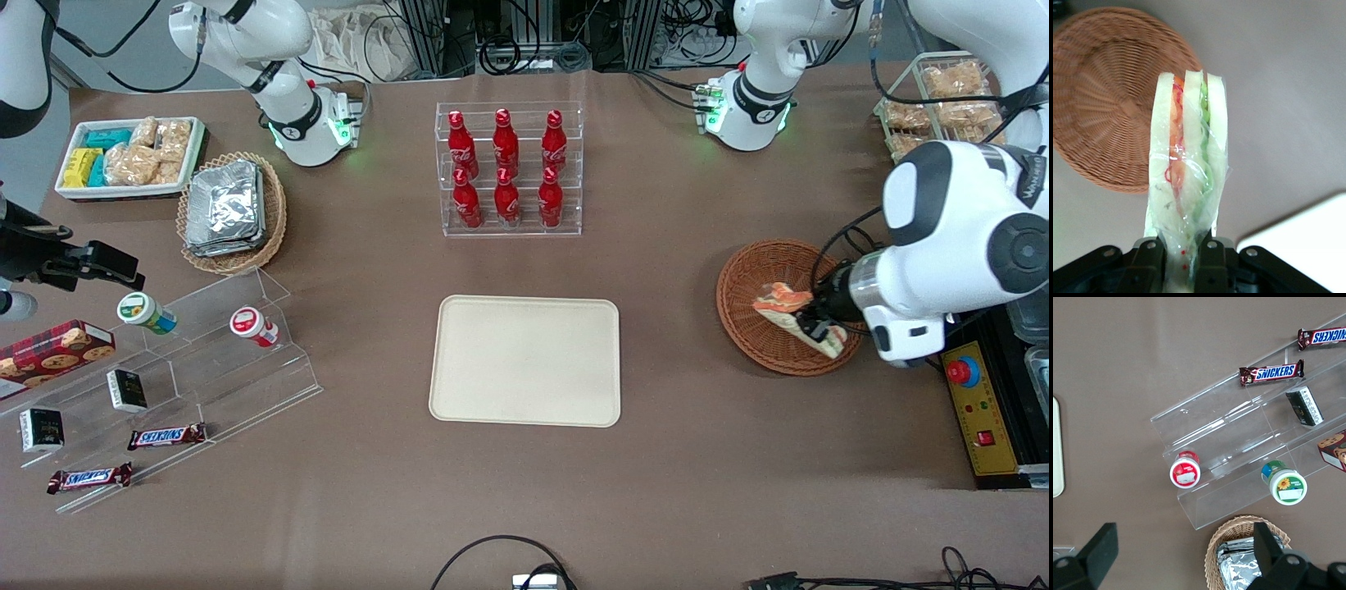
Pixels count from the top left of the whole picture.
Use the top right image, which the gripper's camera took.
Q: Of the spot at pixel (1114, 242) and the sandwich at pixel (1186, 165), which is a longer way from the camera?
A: spot at pixel (1114, 242)
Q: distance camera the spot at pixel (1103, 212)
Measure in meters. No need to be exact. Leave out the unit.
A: 0.52
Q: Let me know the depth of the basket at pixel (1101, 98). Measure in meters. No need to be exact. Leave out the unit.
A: 0.42
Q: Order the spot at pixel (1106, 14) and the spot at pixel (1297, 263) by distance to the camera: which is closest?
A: spot at pixel (1106, 14)
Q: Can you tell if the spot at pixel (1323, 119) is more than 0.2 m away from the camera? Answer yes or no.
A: Yes
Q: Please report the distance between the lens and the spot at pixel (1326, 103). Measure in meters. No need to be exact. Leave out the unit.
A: 0.38
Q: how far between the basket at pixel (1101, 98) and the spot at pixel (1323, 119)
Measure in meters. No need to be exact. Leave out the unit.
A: 0.38
